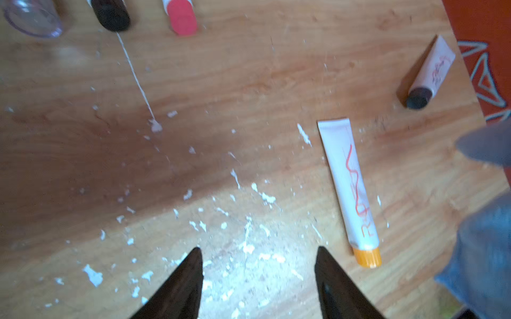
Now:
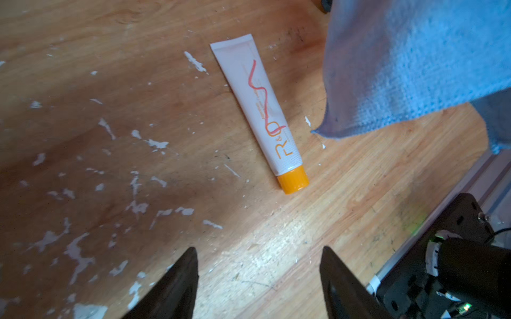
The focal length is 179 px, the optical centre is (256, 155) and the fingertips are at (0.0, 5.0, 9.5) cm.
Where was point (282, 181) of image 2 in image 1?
[359, 254]
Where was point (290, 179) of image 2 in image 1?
[367, 256]
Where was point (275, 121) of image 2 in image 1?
[363, 203]
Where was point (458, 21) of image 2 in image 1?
out of view
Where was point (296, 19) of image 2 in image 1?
[382, 109]
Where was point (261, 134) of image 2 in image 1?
[350, 211]
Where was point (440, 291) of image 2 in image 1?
out of view
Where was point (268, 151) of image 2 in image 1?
[351, 226]
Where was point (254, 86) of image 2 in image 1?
[350, 168]
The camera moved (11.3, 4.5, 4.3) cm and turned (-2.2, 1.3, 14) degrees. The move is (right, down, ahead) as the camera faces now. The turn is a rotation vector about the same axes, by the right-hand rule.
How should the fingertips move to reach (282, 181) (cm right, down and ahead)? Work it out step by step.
Same point in image 1: (359, 254)
Lens distortion: small
With the camera's turn undone = (359, 254) rotated by (2.2, -1.3, -14) degrees = (371, 218)
Disparity in x = 371 − 282 = 89 px
Pixels from centre = 371 − 256 = 115 px
Depth = (focal length × move right − pixels from centre × move ahead) ÷ disparity = (179 × 11.3 − 115 × 4.3) ÷ 89 = (2022.7 − 494.5) ÷ 89 = 1528.2 ÷ 89 = 17.2 cm
Right of the camera ≈ 2.5 cm
Down from the camera ≈ 2.3 cm
From the fingertips = (right, down, depth) − fingertips = (2.5, 2.3, 17.2) − (0.0, 5.0, 9.5) = (2.5, -2.7, 7.7) cm
If I closed now, would that point be between the fingertips? no
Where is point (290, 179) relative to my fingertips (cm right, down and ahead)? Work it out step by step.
Same point in image 1: (367, 256)
Lens distortion: small
With the camera's turn undone = (367, 256) rotated by (2.2, -1.3, -14) degrees = (379, 218)
Disparity in x = 379 − 290 = 89 px
Pixels from centre = 379 − 256 = 123 px
Depth = (focal length × move right − pixels from centre × move ahead) ÷ disparity = (179 × 11.3 − 123 × 4.3) ÷ 89 = (2022.7 − 528.9) ÷ 89 = 1493.8 ÷ 89 = 16.8 cm
Right of the camera = (x − centre x) × depth ÷ focal length = (290 − 256) × 16.8 ÷ 179 = 3.2 cm
Down from the camera = (y − centre y) × depth ÷ focal length = (179 − 155) × 16.8 ÷ 179 = 2.3 cm
From the fingertips = (right, down, depth) − fingertips = (3.2, 2.3, 16.8) − (0.0, 5.0, 9.5) = (3.2, -2.7, 7.3) cm
If I closed now, would that point be between the fingertips? no
